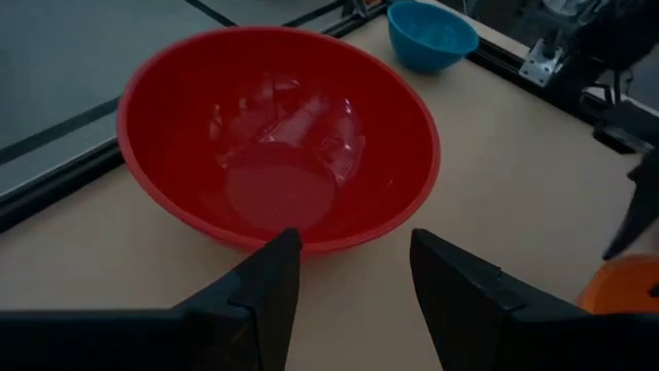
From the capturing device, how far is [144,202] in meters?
0.332

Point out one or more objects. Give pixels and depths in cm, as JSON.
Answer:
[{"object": "red bowl", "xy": [278, 144], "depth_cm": 36.5}]

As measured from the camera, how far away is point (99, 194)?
1.075 ft

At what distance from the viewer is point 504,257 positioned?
374mm

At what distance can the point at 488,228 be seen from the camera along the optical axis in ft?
1.299

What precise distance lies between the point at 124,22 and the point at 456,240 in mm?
2523

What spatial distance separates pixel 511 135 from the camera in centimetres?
51.5

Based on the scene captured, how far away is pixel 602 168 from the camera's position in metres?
0.509

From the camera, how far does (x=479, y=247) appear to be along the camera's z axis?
1.232 feet

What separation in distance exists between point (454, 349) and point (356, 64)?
324mm

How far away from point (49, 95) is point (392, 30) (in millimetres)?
1881

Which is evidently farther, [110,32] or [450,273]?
[110,32]

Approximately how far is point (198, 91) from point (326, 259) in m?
0.202

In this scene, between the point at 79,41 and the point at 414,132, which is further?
the point at 79,41

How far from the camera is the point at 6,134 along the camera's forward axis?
1465 mm

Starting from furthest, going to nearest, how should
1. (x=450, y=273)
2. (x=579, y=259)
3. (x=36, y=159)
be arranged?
(x=36, y=159) → (x=579, y=259) → (x=450, y=273)

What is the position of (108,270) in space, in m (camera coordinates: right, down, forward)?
(-0.195, 0.071, 0.287)

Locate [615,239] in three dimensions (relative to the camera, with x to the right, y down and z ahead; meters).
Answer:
(0.220, 0.039, 0.256)
